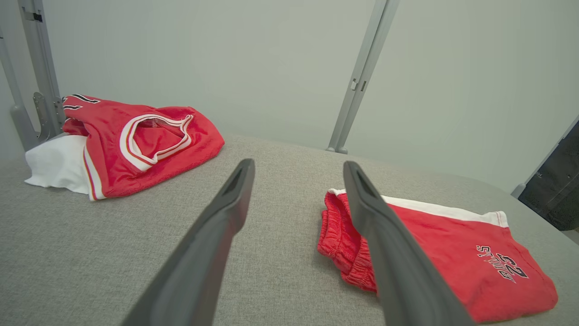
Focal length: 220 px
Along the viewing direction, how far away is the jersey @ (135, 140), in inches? 12.6 in
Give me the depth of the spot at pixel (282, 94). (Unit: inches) 28.1 in
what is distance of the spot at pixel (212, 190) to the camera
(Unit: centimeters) 29.3 cm
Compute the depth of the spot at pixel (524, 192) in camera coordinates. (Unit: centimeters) 98.8 cm
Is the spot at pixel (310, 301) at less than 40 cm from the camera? yes
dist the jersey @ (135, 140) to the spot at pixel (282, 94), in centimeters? 47.7 cm
